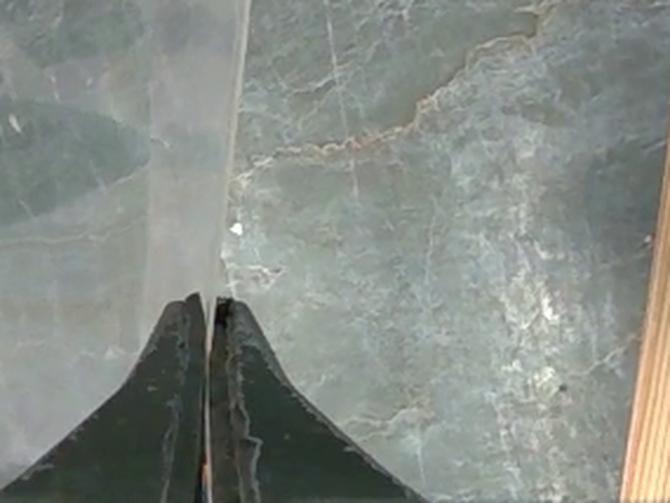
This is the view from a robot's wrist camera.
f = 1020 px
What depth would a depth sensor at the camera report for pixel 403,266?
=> Around 8.3 in
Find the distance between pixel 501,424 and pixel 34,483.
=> Around 5.4 in
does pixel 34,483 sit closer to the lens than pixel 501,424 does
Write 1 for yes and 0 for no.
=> 1
